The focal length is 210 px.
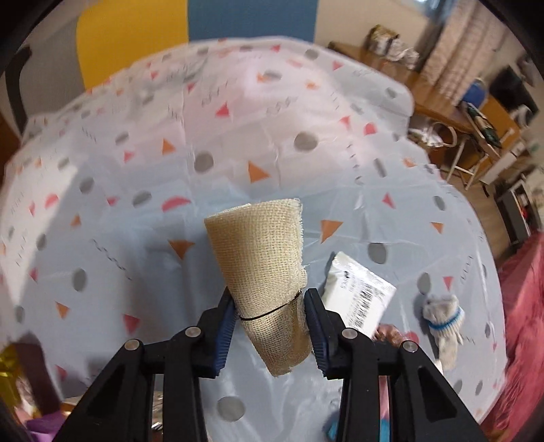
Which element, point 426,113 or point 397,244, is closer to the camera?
point 397,244

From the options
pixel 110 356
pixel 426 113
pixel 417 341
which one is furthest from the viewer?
pixel 426 113

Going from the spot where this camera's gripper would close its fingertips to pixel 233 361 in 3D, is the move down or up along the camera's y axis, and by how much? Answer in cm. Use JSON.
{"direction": "down", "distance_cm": 9.2}

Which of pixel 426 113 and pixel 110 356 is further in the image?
pixel 426 113

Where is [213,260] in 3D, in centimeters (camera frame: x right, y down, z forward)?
(-6.2, 2.5, 22.1)

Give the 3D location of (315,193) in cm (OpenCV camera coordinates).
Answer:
(5.3, -5.2, 23.8)

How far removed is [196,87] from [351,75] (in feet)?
1.154

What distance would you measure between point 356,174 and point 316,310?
0.689 ft

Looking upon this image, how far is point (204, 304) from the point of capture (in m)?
0.203

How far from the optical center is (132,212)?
0.235 metres

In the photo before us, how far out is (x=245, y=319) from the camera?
103 mm

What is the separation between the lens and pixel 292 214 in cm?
9.9

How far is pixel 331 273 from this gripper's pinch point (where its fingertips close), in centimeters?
11.3

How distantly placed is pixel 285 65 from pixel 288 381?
51.4cm

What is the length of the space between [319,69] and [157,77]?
1.279ft

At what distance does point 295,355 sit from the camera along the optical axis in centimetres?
11.6

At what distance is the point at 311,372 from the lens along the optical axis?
0.188 m

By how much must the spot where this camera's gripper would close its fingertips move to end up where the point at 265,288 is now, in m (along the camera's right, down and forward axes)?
(-0.002, -0.011, -0.033)

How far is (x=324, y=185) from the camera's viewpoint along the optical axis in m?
0.238

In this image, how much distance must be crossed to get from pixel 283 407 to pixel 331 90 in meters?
0.492

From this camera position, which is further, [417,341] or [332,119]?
[332,119]

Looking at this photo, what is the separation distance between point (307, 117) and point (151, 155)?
25.2 centimetres

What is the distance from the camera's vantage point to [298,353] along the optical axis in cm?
11.6

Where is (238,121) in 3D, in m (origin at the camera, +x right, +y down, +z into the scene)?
(-0.046, -0.167, 0.264)

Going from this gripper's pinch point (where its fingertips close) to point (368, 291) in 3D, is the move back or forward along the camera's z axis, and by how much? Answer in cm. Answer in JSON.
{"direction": "forward", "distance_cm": 7.1}

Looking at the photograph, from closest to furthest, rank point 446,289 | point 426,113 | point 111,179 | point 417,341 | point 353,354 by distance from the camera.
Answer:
1. point 353,354
2. point 417,341
3. point 446,289
4. point 111,179
5. point 426,113

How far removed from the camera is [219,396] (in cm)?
16.6
